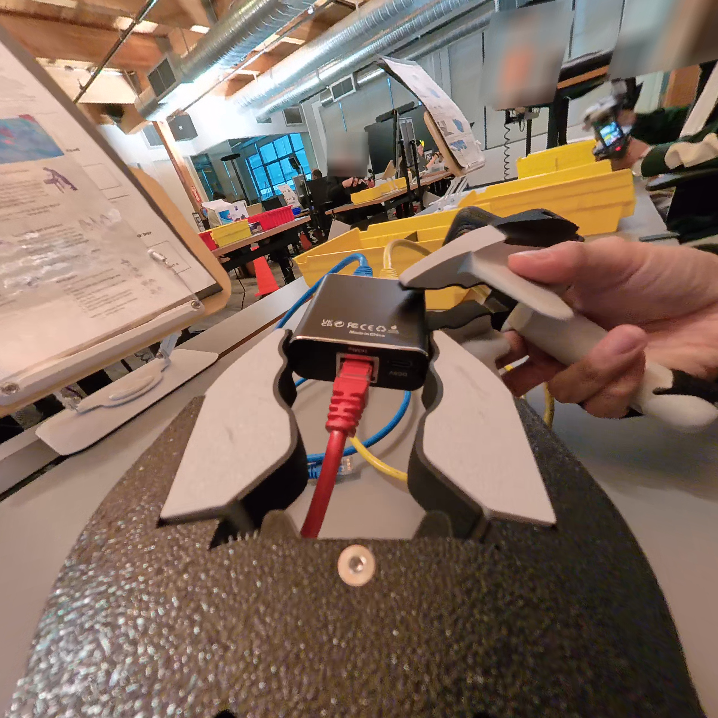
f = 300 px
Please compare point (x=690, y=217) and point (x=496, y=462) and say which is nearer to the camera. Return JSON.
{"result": "point (x=496, y=462)"}

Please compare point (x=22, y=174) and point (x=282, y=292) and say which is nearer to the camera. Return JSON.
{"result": "point (x=22, y=174)"}

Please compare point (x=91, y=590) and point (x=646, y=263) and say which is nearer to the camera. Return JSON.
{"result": "point (x=91, y=590)"}

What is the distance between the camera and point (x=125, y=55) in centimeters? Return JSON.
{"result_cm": 426.2}

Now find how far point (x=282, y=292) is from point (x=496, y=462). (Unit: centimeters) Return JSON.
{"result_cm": 74.2}

